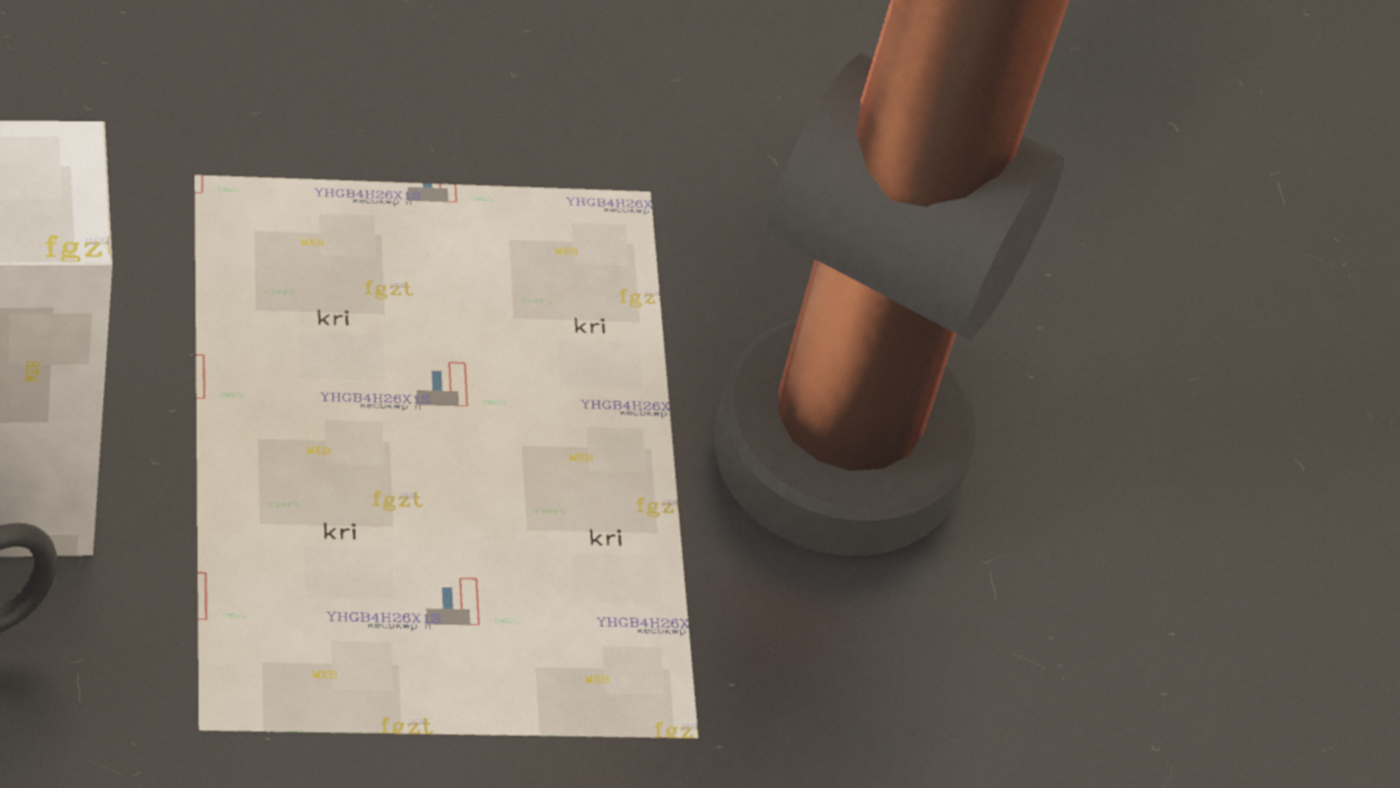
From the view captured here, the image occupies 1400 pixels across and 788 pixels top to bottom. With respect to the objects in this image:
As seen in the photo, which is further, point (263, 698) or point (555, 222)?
point (555, 222)

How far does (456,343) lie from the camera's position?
1927mm

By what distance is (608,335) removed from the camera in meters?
1.943

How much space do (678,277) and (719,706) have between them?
23.1cm

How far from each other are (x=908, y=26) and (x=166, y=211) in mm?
426

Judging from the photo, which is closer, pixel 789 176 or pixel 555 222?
pixel 789 176

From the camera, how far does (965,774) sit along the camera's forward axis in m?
1.831

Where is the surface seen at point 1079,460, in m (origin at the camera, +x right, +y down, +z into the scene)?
(0.171, 0.030, 1.941)

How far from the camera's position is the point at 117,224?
193.9 cm

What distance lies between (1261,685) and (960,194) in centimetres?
29.4

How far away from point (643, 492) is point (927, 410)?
0.131 metres

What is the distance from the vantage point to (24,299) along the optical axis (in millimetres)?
1682

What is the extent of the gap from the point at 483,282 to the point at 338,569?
173 millimetres

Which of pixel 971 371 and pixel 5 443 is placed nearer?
pixel 5 443

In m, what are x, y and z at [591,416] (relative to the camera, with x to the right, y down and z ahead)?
(-0.048, 0.010, 1.914)

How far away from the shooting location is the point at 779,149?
6.641 feet

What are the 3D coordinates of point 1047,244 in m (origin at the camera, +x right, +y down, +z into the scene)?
(0.163, -0.070, 2.014)

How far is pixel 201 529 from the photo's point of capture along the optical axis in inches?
72.71

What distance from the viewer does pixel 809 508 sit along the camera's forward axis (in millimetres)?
1863

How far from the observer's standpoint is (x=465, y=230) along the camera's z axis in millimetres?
1966

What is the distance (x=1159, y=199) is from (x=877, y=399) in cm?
26.9
